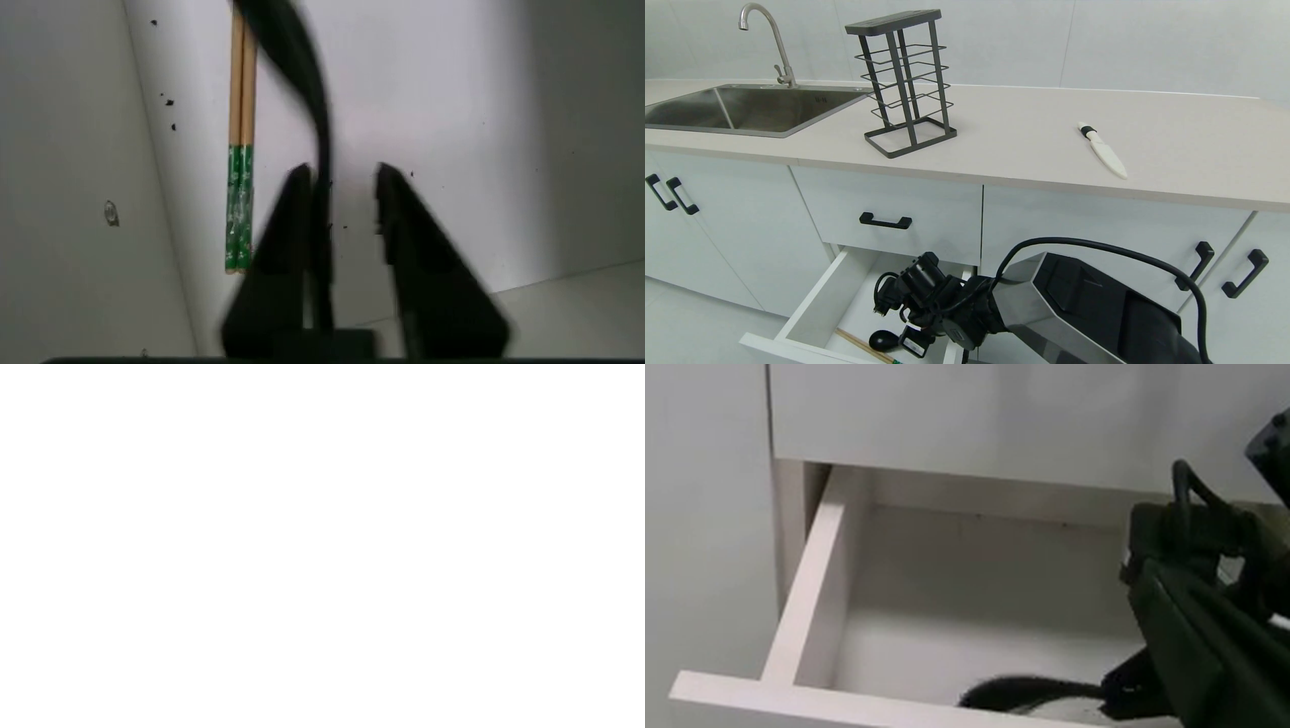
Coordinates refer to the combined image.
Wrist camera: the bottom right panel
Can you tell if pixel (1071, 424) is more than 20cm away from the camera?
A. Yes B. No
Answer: A. Yes
